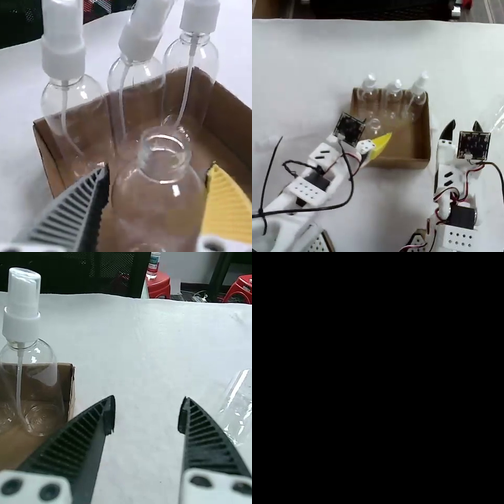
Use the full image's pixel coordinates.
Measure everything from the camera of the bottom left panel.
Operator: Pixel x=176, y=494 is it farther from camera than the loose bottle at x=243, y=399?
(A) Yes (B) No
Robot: (B) No
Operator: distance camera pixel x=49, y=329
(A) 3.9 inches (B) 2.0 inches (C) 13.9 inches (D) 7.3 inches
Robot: (C) 13.9 inches
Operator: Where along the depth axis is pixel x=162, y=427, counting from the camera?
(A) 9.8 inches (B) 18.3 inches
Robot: (A) 9.8 inches
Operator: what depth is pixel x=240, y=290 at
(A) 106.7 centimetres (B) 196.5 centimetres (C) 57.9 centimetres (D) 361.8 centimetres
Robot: (A) 106.7 centimetres
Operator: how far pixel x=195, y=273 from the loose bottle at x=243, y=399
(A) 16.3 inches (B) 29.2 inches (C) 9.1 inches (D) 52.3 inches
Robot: (D) 52.3 inches
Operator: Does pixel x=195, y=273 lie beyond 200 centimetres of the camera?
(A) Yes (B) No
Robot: (B) No
